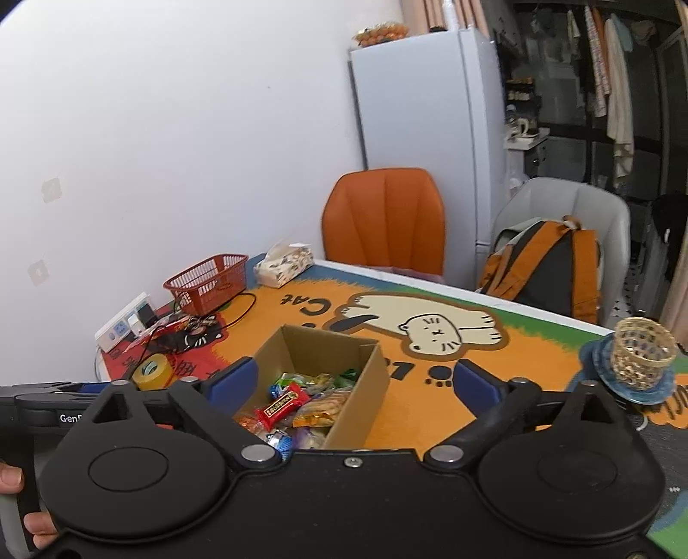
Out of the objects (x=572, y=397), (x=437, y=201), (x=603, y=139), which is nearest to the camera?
(x=572, y=397)

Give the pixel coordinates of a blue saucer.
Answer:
[644,395]

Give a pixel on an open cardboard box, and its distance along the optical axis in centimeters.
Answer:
(370, 387), 36.6 centimeters

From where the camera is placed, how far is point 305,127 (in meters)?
1.08

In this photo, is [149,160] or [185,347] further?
[149,160]

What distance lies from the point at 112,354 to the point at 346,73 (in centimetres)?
131.9

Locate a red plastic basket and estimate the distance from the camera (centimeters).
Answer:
(209,282), 66.5 centimeters

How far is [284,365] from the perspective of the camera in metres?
0.47

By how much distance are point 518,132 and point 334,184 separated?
1.48 meters

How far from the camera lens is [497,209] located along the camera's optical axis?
122.2 cm

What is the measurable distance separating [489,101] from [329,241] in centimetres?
84.0

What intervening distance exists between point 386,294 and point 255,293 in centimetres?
32.9

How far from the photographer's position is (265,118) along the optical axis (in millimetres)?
936

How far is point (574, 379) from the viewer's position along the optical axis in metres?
0.39

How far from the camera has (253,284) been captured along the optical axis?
83.0 centimetres

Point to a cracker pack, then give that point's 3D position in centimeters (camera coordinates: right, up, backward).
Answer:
(327,404), at (-2.7, -12.7, -31.9)

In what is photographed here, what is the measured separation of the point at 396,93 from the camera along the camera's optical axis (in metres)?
1.09

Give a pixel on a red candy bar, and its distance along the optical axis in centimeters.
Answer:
(282, 406), 37.4 centimeters

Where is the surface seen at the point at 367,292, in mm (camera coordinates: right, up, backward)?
(32, -20, -710)

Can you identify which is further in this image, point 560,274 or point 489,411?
point 560,274

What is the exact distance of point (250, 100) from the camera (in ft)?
2.86

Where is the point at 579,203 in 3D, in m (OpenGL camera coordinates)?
(0.684, 0.242, -0.770)
